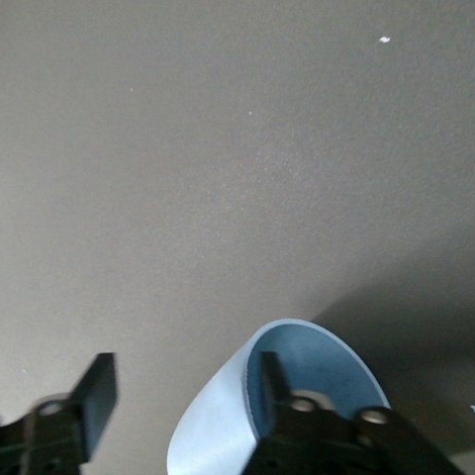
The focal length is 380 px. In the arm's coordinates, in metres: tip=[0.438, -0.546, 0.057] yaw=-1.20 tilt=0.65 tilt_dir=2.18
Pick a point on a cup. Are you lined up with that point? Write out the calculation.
Cup: pixel (219, 426)
Going straight down, the gripper lands at: (221, 361)
Gap right in the image ≈ 0.016 m
Gap up in the image ≈ -0.012 m
Image right, in the arm's axes = (cos(yaw), sin(yaw)) = (cos(-1.20), sin(-1.20)) = (0.362, -0.932)
Image up, in the arm's axes = (-sin(yaw), cos(yaw)) = (0.932, 0.362)
Move = gap right * image right + gap up * image up = 0.016 * (0.362, -0.932) + (-0.012) * (0.932, 0.362) = (-0.005, -0.019) m
Target = tip + move = (0.438, -0.546) + (-0.005, -0.019) = (0.433, -0.565) m
Length of the move = sqrt((-0.005)^2 + (-0.019)^2) = 0.01965 m
Lined up (within 0.02 m)? 0.01965 < 0.02, so yes
